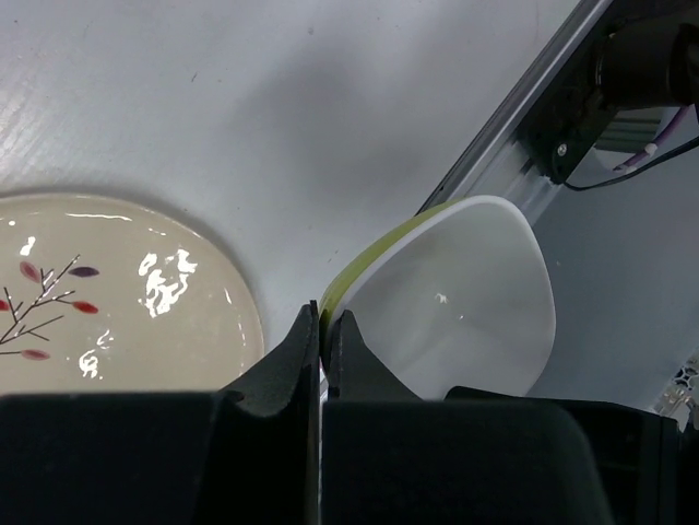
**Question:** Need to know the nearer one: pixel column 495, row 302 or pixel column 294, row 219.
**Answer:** pixel column 495, row 302

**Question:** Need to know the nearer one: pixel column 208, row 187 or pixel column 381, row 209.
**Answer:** pixel column 208, row 187

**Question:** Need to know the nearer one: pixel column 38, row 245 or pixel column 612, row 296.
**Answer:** pixel column 38, row 245

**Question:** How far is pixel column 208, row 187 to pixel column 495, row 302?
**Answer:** 17.0cm

